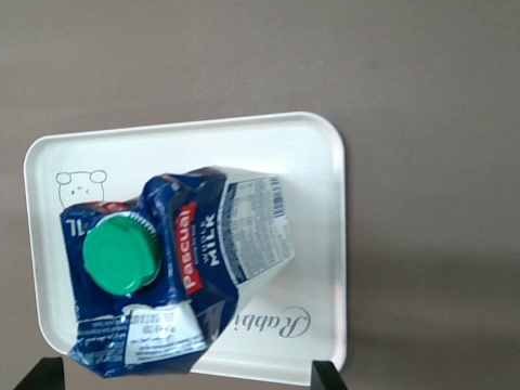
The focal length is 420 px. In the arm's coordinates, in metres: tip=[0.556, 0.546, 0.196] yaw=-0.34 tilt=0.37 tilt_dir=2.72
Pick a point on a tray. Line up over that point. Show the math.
Tray: at (293, 325)
Where the gripper would land: (199, 363)
Error right in the picture ≈ 0.004 m
Error up in the picture ≈ -0.045 m (measured parallel to the ground, though from here the point appears above the landing spot)
Picture right, in the arm's axes = (cos(yaw), sin(yaw)) = (cos(-0.34), sin(-0.34)) = (0.943, -0.333)
Picture up, in the arm's axes = (-sin(yaw), cos(yaw)) = (0.333, 0.943)
Move = error right × picture right + error up × picture up = 0.004 × (0.943, -0.333) + (-0.045) × (0.333, 0.943) = (-0.011, -0.044) m
New position = tip + move = (0.556, 0.546) + (-0.011, -0.044) = (0.545, 0.502) m
Distance to move = √((-0.011)² + (-0.044)²) = 0.045 m
Already lined up (within 0.02 m)? 0.045 ≥ 0.02, so no
